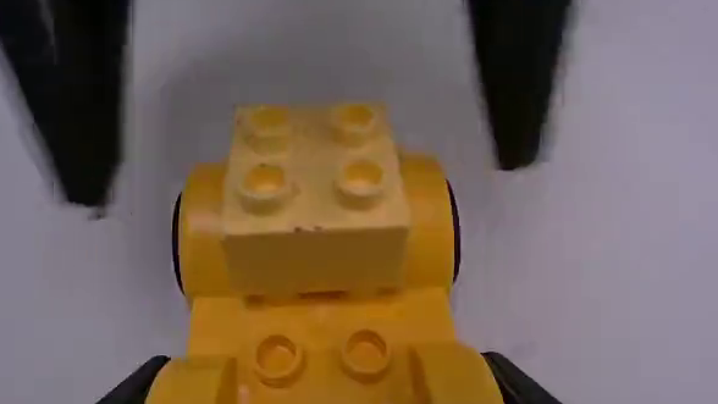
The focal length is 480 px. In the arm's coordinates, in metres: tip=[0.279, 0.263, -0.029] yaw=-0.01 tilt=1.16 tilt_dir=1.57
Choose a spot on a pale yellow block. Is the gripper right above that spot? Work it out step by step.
Pale yellow block: at (316, 256)
Where the gripper would land: (332, 382)
Error right in the picture ≈ -0.001 m
Error up in the picture ≈ 0.014 m
Picture right, in the arm's axes = (cos(yaw), sin(yaw)) = (cos(-0.01), sin(-0.01)) = (1.000, -0.010)
Picture up, in the arm's axes = (-sin(yaw), cos(yaw)) = (0.010, 1.000)
Move = error right * picture right + error up * picture up = -0.001 * (1.000, -0.010) + 0.014 * (0.010, 1.000) = (-0.001, 0.014) m
Target = tip + move = (0.279, 0.263) + (-0.001, 0.014) = (0.278, 0.277) m
Length of the move = sqrt((-0.001)^2 + 0.014^2) = 0.014 m
Lined up (within 0.02 m)? 0.014 < 0.02, so yes
